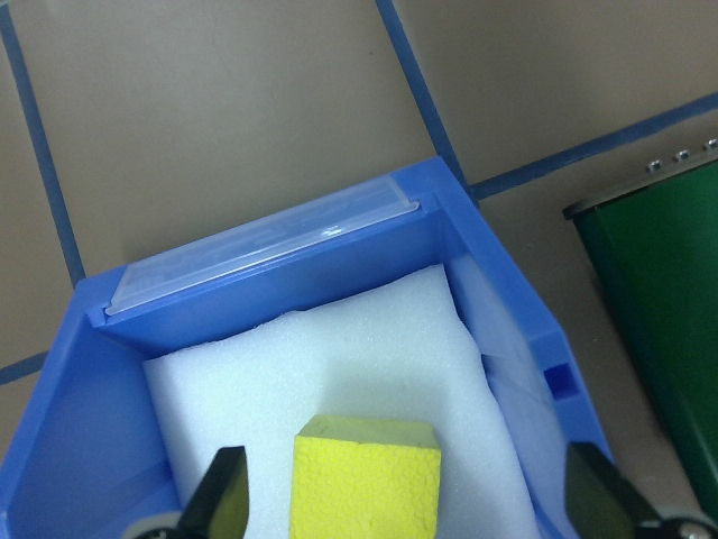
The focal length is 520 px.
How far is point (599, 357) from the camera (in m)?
0.273
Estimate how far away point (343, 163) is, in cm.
29.4
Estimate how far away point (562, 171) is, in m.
0.282
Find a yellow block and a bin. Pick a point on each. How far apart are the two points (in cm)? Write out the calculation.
Yellow block: at (365, 482), depth ≈ 19.8 cm
Bin: at (85, 471), depth ≈ 20.2 cm
Gap in the image plane ≈ 10.9 cm
Depth gap = 20.2 - 19.8 = 0.4 cm
Total distance = √(gap in the image plane² + depth gap²) = √(10.9² + 0.4²) = 10.9 cm
